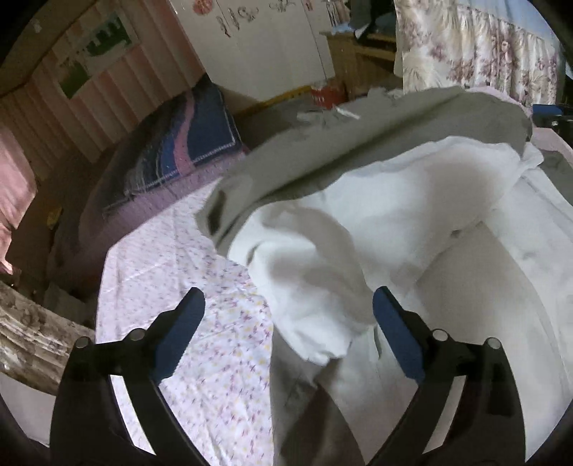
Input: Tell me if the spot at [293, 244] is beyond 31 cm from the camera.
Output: no
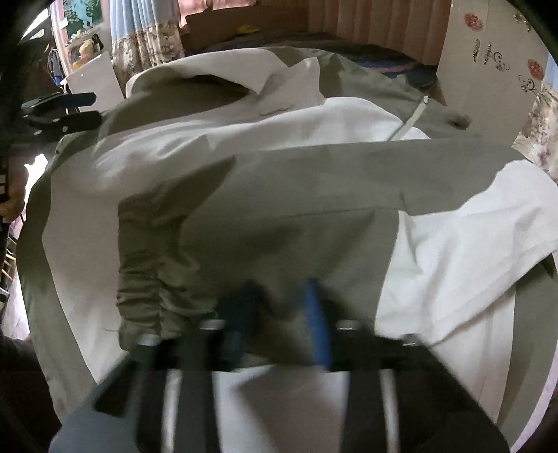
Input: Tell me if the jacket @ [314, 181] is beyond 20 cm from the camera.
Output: no
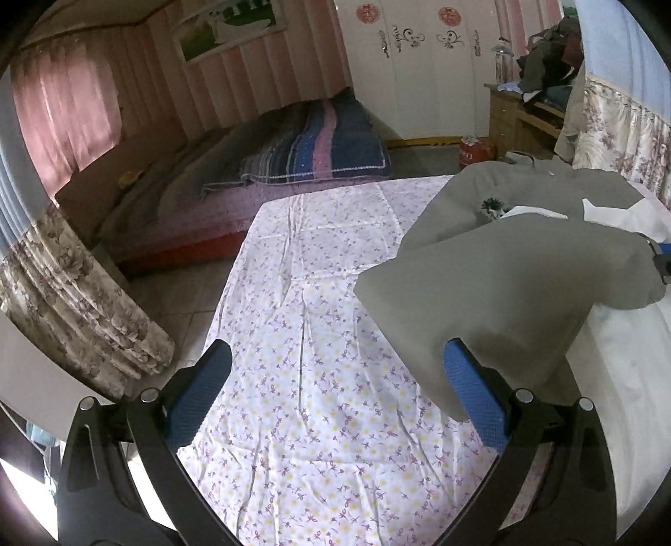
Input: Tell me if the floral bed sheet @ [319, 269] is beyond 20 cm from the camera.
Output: yes
